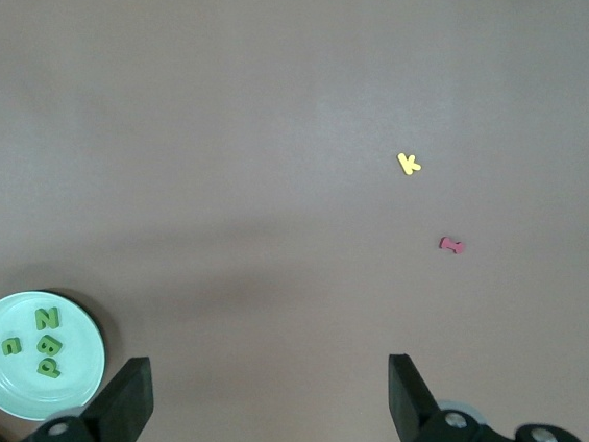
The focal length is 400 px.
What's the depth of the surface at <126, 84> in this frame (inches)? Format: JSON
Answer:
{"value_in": 22.6}
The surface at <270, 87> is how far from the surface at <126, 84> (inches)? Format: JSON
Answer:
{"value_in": 8.1}
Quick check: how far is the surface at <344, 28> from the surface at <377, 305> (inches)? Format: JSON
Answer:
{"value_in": 15.9}
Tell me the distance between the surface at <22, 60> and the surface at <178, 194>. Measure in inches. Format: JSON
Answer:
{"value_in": 11.5}
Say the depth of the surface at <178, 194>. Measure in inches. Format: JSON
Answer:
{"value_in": 23.3}
